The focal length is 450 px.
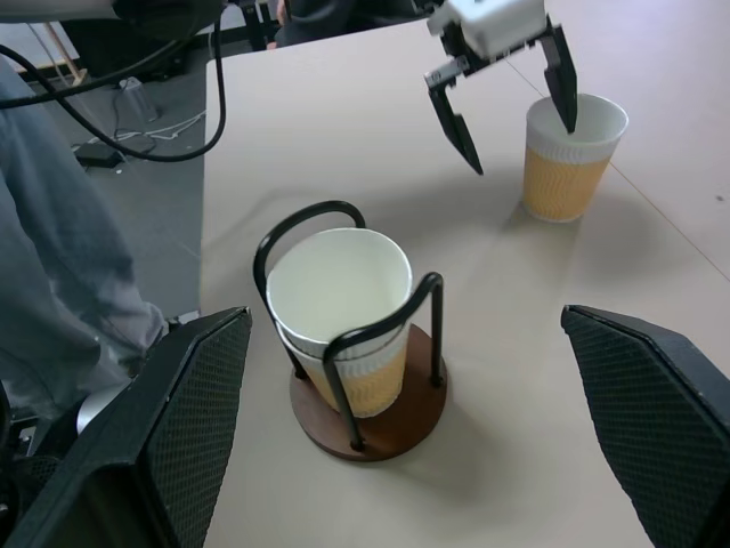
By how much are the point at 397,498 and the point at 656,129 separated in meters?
0.428

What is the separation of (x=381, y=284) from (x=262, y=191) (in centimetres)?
25.6

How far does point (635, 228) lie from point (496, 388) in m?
0.191

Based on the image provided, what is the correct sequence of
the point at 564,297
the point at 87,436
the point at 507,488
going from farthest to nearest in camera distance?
the point at 564,297
the point at 507,488
the point at 87,436

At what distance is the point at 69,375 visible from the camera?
2.586ft

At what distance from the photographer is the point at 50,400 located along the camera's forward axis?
31.09 inches

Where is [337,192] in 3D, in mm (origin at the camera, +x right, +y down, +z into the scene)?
(-21, -78, 428)

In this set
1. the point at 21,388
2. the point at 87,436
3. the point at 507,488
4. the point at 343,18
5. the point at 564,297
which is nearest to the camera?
the point at 87,436

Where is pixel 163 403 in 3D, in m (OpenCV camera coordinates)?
(-0.028, 0.019, 0.064)

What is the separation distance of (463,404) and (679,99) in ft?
1.398

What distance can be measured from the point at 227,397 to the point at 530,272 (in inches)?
11.93

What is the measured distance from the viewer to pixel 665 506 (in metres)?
0.069

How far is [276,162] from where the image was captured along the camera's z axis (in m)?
0.469

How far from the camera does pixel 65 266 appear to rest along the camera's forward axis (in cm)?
77.3

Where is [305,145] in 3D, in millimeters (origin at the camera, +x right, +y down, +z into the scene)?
(-58, -139, 483)

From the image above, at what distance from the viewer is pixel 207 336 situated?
0.080 meters

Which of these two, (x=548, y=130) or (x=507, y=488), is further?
(x=548, y=130)

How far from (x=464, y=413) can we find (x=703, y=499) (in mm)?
223

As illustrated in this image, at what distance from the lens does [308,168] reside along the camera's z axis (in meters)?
0.457

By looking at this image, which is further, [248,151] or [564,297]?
[248,151]

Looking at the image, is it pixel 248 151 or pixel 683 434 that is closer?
pixel 683 434

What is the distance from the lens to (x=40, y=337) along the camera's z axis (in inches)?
28.76

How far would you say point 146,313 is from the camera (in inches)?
40.00
